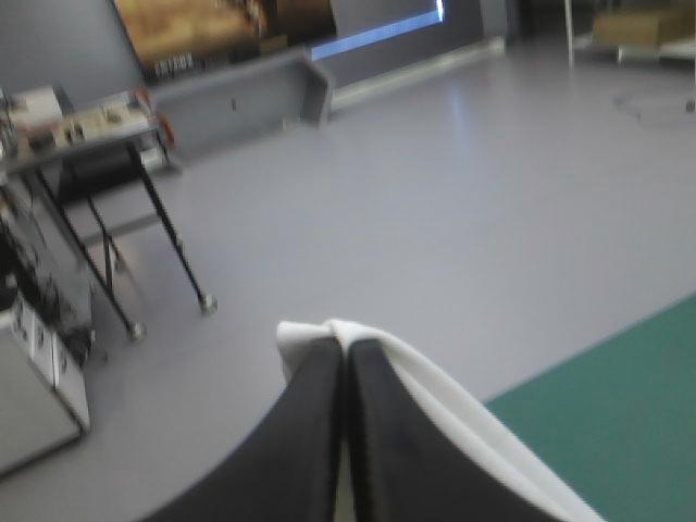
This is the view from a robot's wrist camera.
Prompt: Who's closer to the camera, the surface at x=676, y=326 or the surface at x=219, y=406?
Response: the surface at x=676, y=326

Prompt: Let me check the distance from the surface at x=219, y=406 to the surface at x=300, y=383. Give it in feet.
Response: 6.4 ft

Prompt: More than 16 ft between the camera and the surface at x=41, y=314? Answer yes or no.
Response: no

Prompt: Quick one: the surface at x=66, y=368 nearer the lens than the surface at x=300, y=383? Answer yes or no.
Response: no

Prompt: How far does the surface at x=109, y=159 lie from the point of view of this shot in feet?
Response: 7.4 ft

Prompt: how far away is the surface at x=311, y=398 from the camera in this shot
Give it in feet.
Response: 0.3 ft

